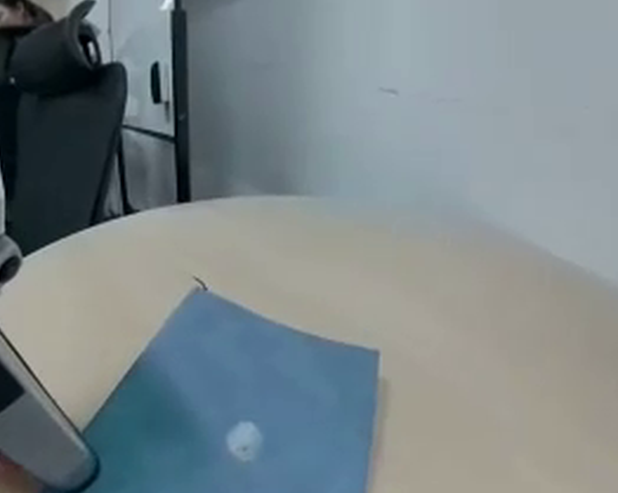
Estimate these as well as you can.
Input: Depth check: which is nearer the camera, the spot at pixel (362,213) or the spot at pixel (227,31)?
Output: the spot at pixel (362,213)
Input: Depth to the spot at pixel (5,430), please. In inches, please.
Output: 3.6 in
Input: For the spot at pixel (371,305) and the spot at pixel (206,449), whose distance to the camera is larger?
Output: the spot at pixel (371,305)
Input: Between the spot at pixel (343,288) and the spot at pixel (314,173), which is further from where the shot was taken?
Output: the spot at pixel (314,173)
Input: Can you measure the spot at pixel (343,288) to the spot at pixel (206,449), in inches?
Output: 10.2 in
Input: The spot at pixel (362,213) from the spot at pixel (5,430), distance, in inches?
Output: 27.1 in
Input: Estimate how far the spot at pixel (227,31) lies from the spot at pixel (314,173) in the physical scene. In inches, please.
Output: 30.5 in
